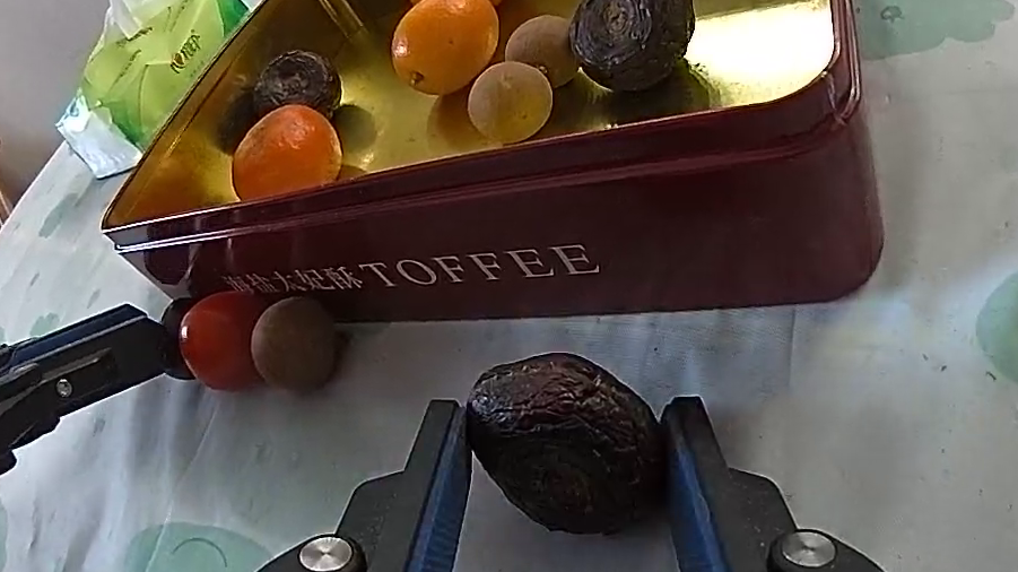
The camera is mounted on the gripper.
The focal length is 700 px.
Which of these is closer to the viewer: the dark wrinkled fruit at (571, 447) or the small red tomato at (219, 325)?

the dark wrinkled fruit

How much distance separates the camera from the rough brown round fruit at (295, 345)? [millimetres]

approx. 170 mm

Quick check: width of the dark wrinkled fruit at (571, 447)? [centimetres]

approx. 3.1 cm

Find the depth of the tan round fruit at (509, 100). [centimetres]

approx. 19.6 cm

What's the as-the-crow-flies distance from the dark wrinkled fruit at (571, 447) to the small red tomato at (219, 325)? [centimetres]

approx. 12.1 cm

